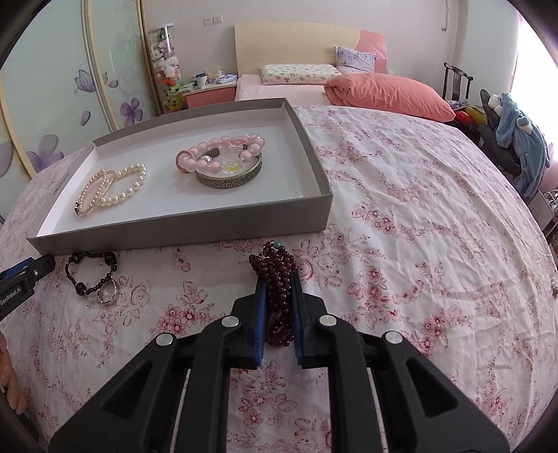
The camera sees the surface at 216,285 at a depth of 13.0 cm.
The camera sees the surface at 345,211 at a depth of 16.6 cm.
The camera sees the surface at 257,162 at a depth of 19.4 cm.
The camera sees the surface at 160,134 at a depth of 26.2 cm.
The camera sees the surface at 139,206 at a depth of 17.7 cm.
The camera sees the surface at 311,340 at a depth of 7.0 cm.
